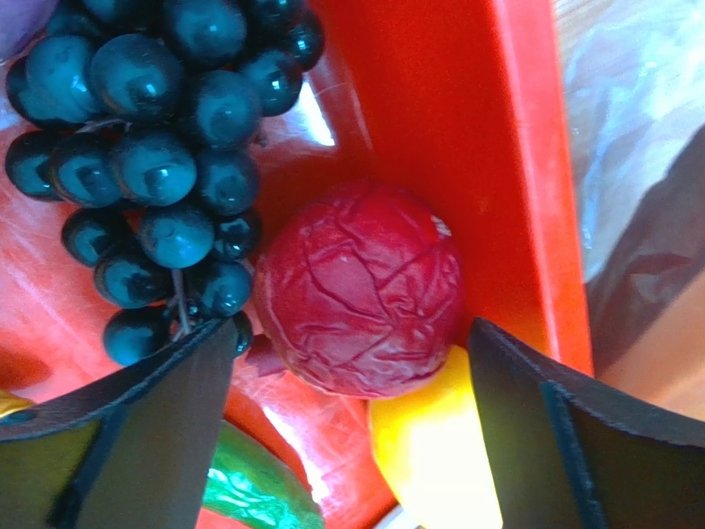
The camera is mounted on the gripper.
- pixel (349, 144) vs the grapes near (152, 142) nearer: grapes near (152, 142)
- the wrinkled dark-red fruit near (363, 289) camera distance (inches): 4.9
- camera-to-pixel (111, 308) distance (inches): 6.1
- closest between pixel (287, 383) and pixel (196, 84): pixel (196, 84)
- pixel (313, 45) camera range (inches): 4.9
- measured depth of pixel (294, 295) (inches): 5.0
